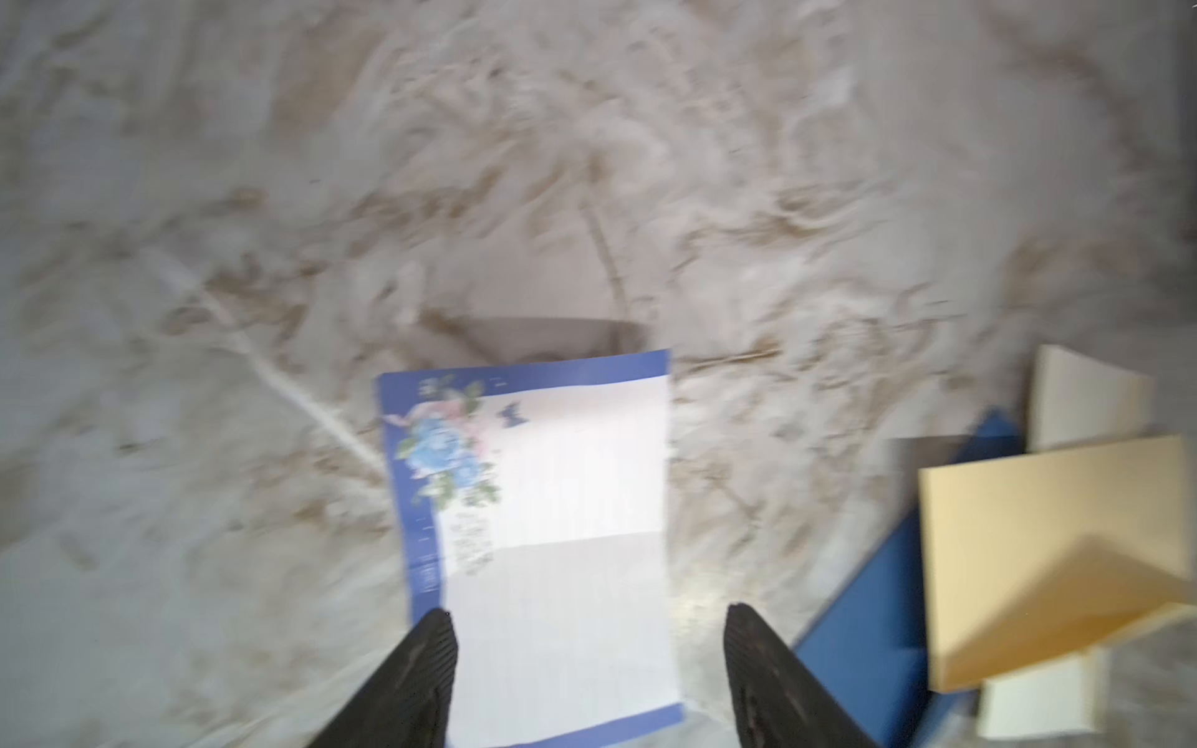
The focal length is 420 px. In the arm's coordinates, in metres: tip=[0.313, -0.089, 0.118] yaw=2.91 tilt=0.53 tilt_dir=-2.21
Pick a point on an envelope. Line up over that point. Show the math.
Envelope: at (1057, 546)
Going straight down, the gripper lands at: (542, 511)
Gap right in the image ≈ 0.298 m
Gap up in the image ≈ -0.034 m
Image right, in the arm's axes = (cos(yaw), sin(yaw)) = (cos(2.91), sin(2.91)) = (-0.973, 0.230)
Image up, in the arm's axes = (-sin(yaw), cos(yaw)) = (-0.230, -0.973)
Move = gap right · image right + gap up · image up = 0.298 · (-0.973, 0.230) + (-0.034) · (-0.230, -0.973) = (-0.282, 0.102) m
New position = tip + move = (0.313, -0.089) + (-0.282, 0.102) = (0.031, 0.013) m
Length of the move = √((-0.282)² + 0.102²) = 0.300 m
Lined up before the move (within 0.02 m)? 0.300 ≥ 0.02, so no
